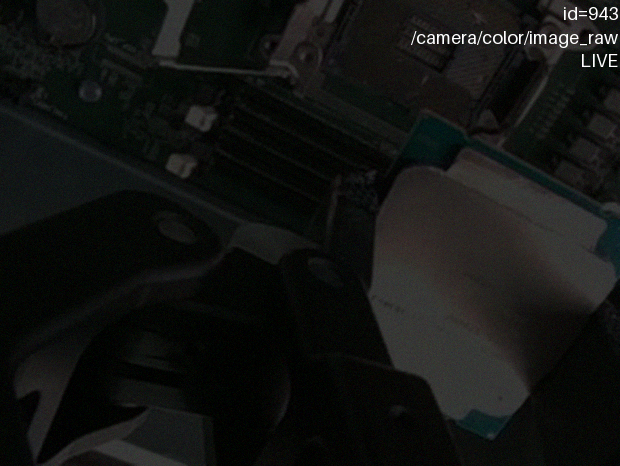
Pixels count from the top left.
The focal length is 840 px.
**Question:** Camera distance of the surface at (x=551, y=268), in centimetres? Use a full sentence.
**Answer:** Along the camera's viewing axis, the surface at (x=551, y=268) is 14.0 centimetres out.

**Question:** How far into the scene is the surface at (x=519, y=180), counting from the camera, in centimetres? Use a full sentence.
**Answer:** The surface at (x=519, y=180) has a depth from the camera of 13.8 centimetres.

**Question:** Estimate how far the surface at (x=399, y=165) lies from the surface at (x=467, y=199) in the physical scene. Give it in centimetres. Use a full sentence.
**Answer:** The vector from the surface at (x=467, y=199) to the surface at (x=399, y=165) has a length of 1.2 centimetres.

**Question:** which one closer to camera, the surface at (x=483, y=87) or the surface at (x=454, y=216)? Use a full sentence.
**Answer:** Between the surface at (x=454, y=216) and the surface at (x=483, y=87), the nearer to the camera turns out to be the surface at (x=454, y=216).

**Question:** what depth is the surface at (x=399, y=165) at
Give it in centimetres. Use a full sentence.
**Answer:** Along the camera's viewing axis, the surface at (x=399, y=165) is 13.8 centimetres out.

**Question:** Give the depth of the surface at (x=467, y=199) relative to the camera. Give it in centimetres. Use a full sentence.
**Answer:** The camera depth at the surface at (x=467, y=199) is 13.7 centimetres.

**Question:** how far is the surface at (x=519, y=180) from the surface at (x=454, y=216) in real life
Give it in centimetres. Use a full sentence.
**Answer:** The direct distance between the surface at (x=454, y=216) and the surface at (x=519, y=180) works out to 1.3 centimetres.

